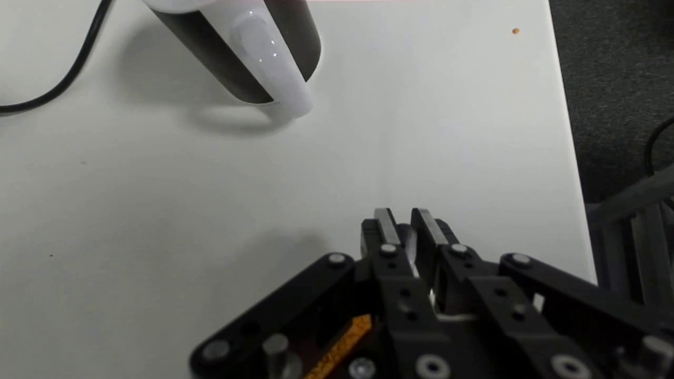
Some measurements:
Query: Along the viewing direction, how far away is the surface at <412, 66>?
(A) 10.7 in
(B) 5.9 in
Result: A
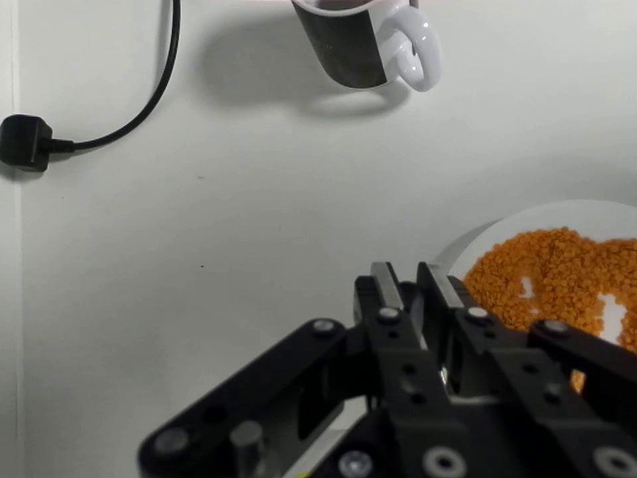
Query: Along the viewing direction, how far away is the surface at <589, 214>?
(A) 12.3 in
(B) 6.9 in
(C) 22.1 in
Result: A
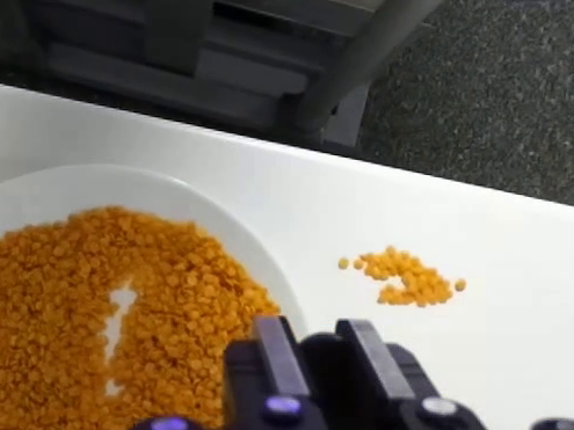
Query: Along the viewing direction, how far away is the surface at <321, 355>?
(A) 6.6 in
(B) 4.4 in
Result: A
